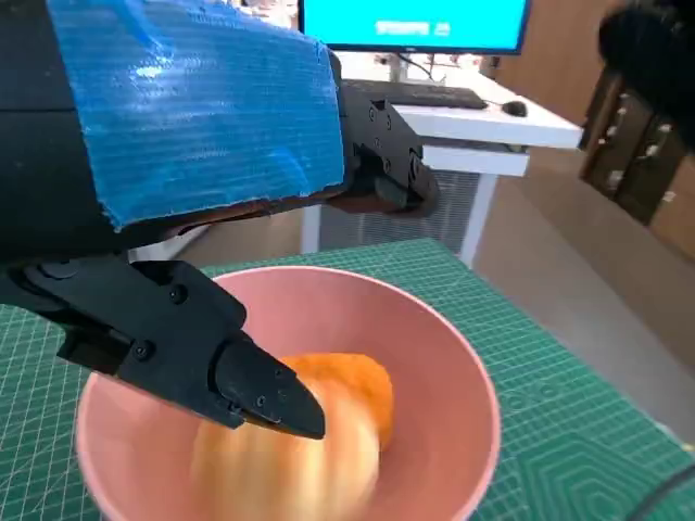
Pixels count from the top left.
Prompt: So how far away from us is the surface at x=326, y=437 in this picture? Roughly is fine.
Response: ~0.2 metres

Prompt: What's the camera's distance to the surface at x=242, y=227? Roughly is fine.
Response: ~1.9 metres

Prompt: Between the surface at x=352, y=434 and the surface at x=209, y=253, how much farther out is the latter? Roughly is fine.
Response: ~1.5 metres

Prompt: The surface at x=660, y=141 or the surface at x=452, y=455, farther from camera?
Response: the surface at x=660, y=141

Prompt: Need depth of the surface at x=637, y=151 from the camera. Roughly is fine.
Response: ~2.3 metres

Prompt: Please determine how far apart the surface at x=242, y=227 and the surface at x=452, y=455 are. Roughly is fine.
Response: ~1.8 metres

